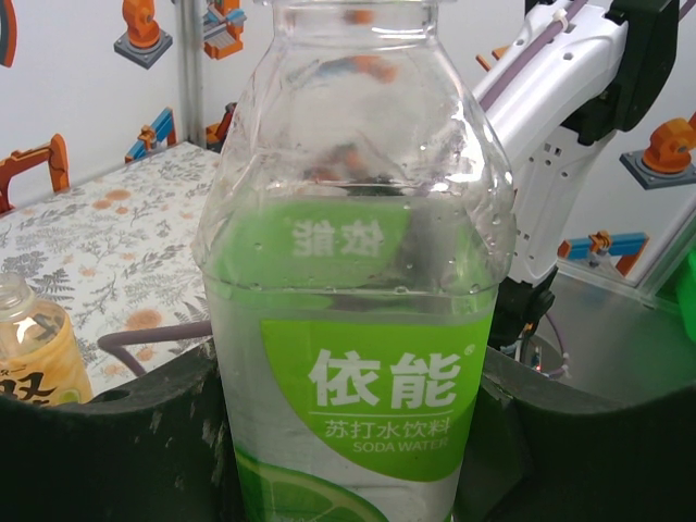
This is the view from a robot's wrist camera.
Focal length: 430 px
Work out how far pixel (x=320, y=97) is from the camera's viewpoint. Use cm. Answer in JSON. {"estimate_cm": 7}
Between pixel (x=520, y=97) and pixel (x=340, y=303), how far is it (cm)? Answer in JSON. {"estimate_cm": 25}
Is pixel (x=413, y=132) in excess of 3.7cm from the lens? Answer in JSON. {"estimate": true}
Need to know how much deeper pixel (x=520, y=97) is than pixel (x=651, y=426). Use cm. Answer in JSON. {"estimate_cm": 22}
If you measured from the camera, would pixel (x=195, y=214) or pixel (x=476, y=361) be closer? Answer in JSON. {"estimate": "pixel (x=476, y=361)"}
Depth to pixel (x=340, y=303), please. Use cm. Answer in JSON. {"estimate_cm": 7}
